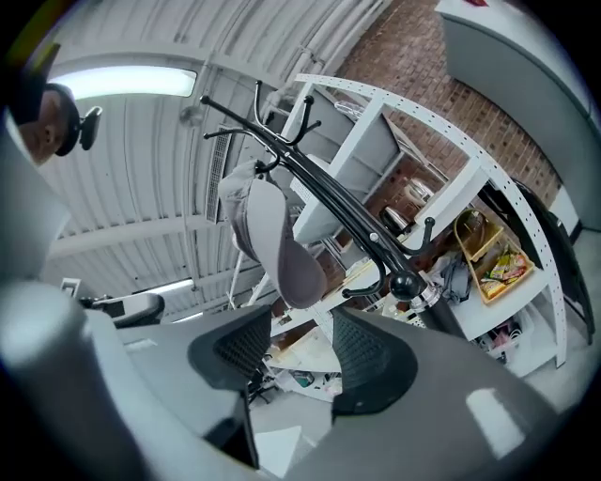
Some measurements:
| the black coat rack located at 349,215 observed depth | 9 in |
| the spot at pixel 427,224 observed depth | 8 in |
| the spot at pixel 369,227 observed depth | 8 in |
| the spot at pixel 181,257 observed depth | 85 in |
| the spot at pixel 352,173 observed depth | 26 in |
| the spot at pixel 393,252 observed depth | 7 in |
